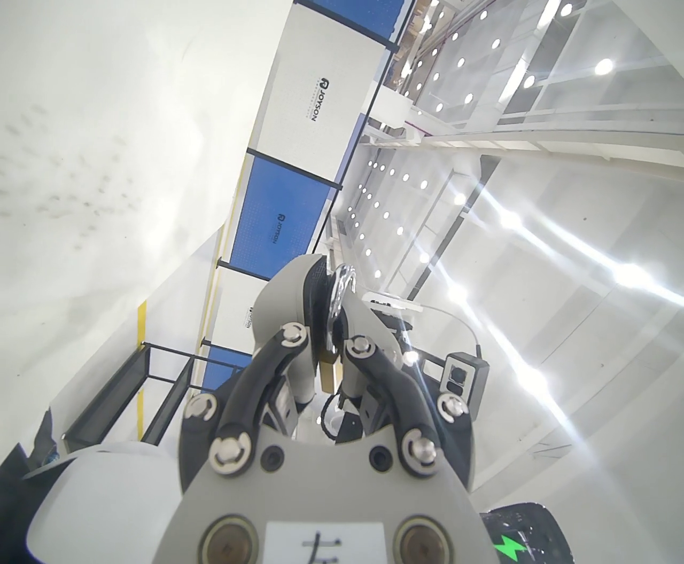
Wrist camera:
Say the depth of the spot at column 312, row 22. Around 2.28 metres.
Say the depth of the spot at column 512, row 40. Around 7.55 metres.
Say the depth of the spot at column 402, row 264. Around 9.92 metres.
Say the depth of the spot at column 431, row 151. Around 10.27 metres.
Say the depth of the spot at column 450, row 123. Around 9.55 metres.
